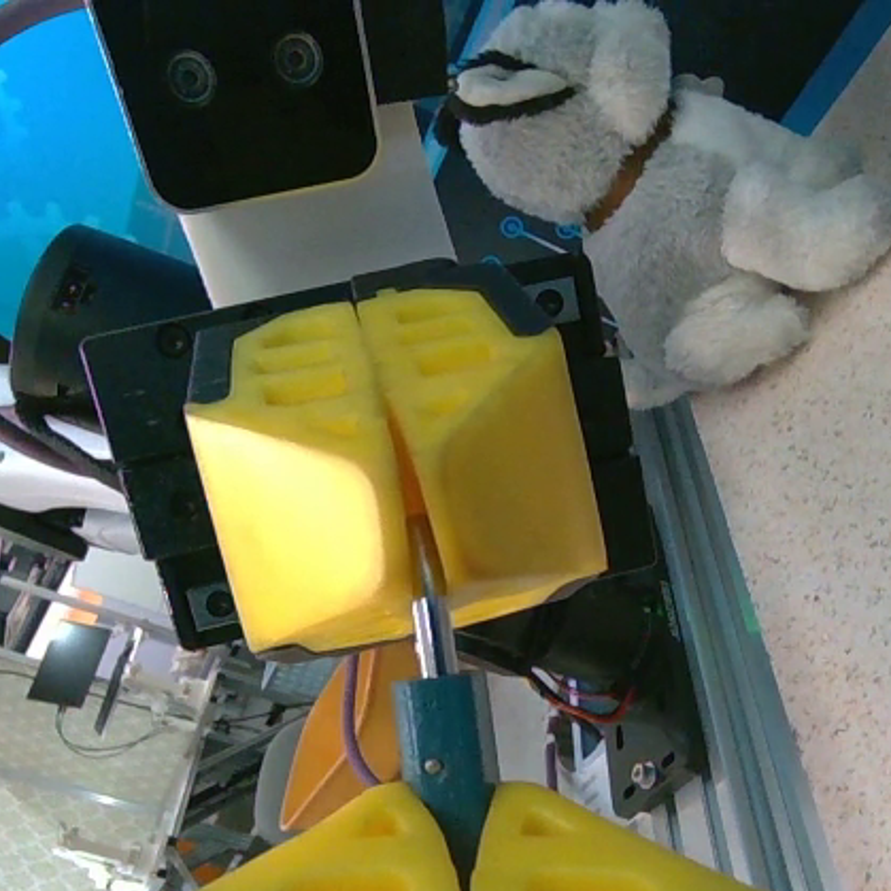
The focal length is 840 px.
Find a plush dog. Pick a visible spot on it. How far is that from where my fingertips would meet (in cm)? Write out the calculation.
Where the fingertips would meet: at (470, 828), depth ≈ 9.3 cm
Plush dog: at (713, 211), depth ≈ 42.3 cm
Forward = object depth - fingertip depth = 42.3 - 9.3 = 33.0 cm
Right of the fingertips ≈ 12.9 cm
Down from the fingertips ≈ -19.1 cm
Total distance = sqrt(forward^2 + right^2 + down^2) = sqrt(33.0^2 + 12.9^2 + (-19.1)^2) = 40.3 cm
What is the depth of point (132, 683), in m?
3.511
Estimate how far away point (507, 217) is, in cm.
64.4
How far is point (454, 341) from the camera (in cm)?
11.2
